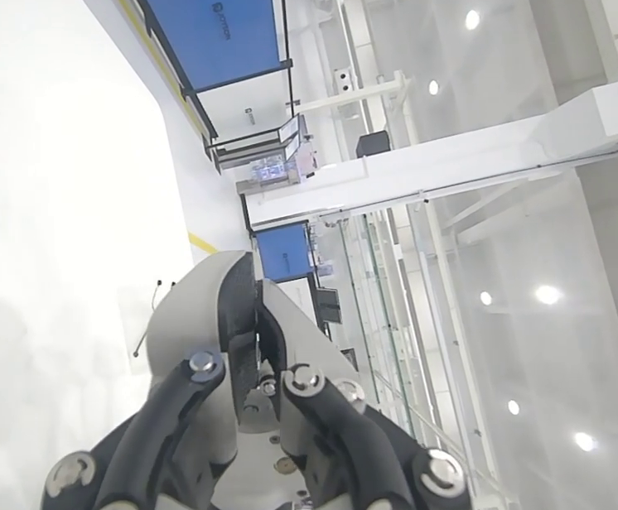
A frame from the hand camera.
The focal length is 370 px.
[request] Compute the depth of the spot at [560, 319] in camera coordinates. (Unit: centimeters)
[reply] The camera is 378.9 cm from the spot at [560, 319].
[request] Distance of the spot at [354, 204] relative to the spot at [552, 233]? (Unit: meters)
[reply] Around 1.822 m, point to point.
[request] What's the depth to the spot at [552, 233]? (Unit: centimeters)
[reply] I'd estimate 379.8 cm.
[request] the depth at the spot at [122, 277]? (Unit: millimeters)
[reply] Somewhere near 373 mm.
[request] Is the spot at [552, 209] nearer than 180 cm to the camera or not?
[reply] No.
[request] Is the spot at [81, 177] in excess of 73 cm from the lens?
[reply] No.
